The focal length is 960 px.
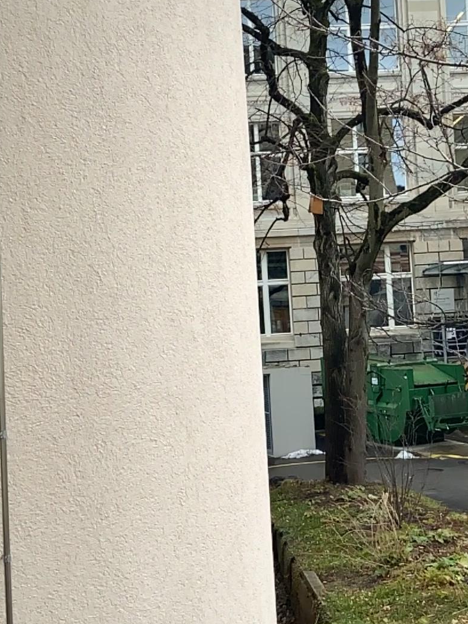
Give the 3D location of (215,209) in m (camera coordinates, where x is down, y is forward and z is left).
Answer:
(-0.42, 3.96, 0.08)

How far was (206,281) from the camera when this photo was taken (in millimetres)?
3892

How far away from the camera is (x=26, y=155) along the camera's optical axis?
339 centimetres

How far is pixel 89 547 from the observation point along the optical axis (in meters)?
3.45

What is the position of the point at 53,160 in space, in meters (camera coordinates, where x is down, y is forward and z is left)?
(-0.54, 3.44, 0.64)

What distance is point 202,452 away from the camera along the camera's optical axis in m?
3.83

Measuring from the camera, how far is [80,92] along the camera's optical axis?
3.51 meters

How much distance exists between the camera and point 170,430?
3670 millimetres

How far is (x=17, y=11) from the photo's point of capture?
3402 millimetres

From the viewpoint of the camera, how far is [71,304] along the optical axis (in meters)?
3.46

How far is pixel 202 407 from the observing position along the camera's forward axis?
384cm
